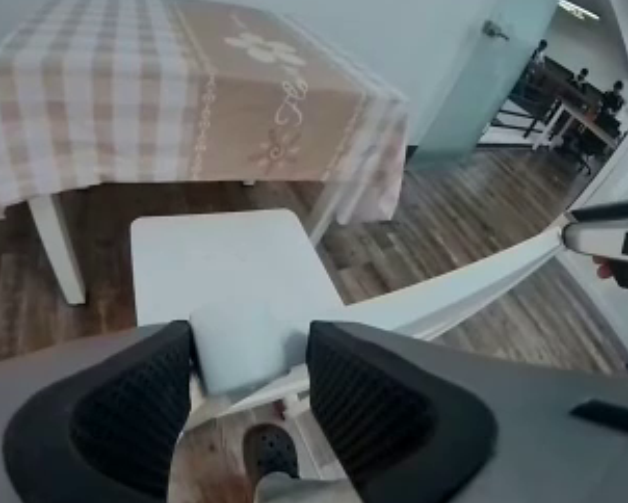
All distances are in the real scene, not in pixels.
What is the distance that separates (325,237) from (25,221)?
1180 millimetres

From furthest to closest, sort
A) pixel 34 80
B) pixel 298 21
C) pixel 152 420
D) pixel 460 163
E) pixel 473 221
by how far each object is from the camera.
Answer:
pixel 460 163
pixel 473 221
pixel 298 21
pixel 34 80
pixel 152 420

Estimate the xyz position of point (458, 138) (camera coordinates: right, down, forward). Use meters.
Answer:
(1.068, -0.766, 2.123)

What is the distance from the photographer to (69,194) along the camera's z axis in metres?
0.96

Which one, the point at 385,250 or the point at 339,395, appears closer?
the point at 339,395

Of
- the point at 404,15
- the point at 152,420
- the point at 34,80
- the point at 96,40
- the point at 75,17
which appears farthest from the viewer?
the point at 404,15

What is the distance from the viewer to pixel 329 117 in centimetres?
57.8

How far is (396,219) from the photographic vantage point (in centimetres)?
165.7

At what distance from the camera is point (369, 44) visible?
1237 millimetres

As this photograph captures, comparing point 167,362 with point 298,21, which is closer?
point 167,362

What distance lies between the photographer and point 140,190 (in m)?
1.12

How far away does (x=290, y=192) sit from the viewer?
146.8 centimetres

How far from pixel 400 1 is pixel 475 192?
1541mm

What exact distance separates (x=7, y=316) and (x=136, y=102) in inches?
31.51

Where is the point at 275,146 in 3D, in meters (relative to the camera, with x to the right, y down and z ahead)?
(-0.071, -0.202, 0.579)

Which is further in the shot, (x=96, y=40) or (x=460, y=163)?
(x=460, y=163)

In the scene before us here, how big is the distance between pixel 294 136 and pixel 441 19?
1.40 meters

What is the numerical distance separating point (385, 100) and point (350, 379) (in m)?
0.64

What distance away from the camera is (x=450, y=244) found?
5.630 feet

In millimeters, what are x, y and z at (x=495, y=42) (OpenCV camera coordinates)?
(1148, -1154, 1517)

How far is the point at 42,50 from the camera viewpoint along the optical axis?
27.7 cm

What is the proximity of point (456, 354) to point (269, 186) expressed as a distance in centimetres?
140.7

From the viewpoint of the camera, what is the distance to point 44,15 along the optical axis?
34.4cm
